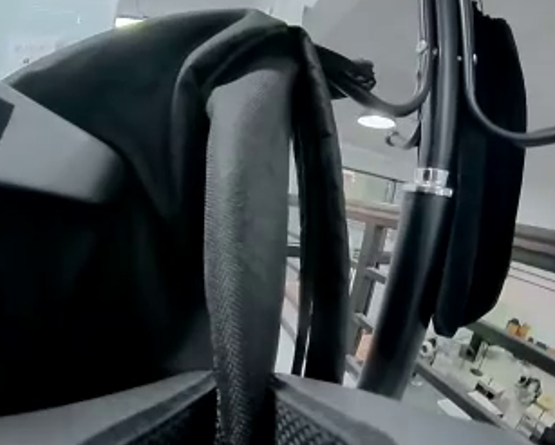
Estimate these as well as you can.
Give me the range from the camera to the point @ column 489, row 145. In centimetres, please. No need to be exact. 20
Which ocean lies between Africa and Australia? The Indian Ocean lies between Africa and Australia.
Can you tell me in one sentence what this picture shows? It is a close-up of a black fabric item with a wide strap hanging near a dark upright pole, with a ceiling light and a cluttered room behind.
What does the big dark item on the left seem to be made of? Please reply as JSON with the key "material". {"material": "fabric"}
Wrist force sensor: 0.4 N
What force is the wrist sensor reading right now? 0.4 N
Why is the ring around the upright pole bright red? It isn't red; it's silvery.
